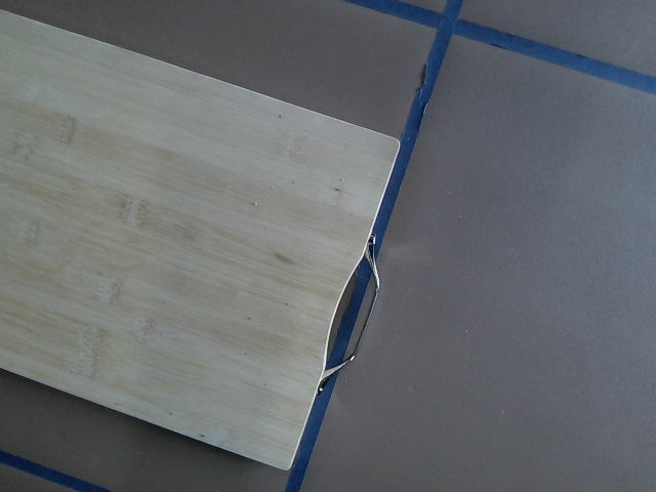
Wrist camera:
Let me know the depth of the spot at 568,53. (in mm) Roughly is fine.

313 mm

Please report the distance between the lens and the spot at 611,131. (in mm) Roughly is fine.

315 mm

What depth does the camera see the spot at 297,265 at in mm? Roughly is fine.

321 mm

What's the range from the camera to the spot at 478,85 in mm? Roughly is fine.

318 mm

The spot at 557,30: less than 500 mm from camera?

yes

